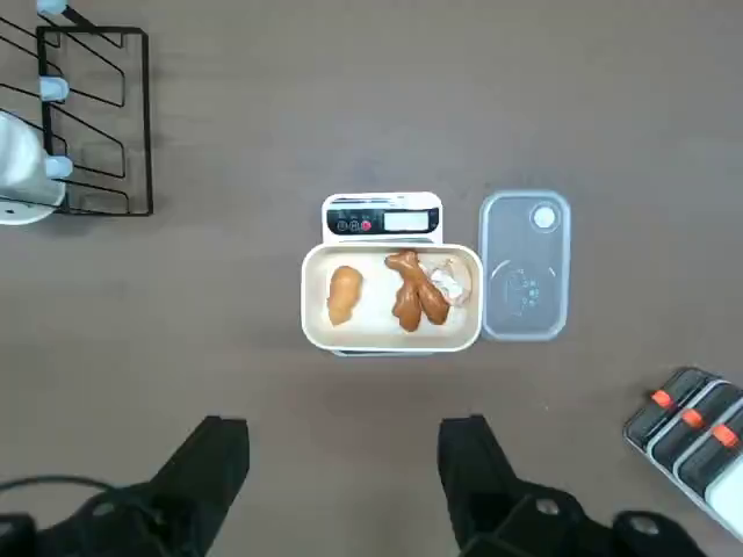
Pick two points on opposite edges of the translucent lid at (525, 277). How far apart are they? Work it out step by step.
Real span ≈ 19.3 cm
Edge pixels: (525, 190), (525, 340)
Apparent span = 340 − 190 = 150 px
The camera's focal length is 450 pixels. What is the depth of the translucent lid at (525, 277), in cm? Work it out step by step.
Depth = focal length × real span / apparent span = 450 × 19.3 / 150 = 57.9 cm
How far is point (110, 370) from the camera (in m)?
0.596
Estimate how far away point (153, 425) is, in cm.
60.3
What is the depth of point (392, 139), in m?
0.565
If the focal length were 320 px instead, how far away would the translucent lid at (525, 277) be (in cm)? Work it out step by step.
Depth = focal length × real span / apparent span = 320 × 19.3 / 150 = 41.2 cm
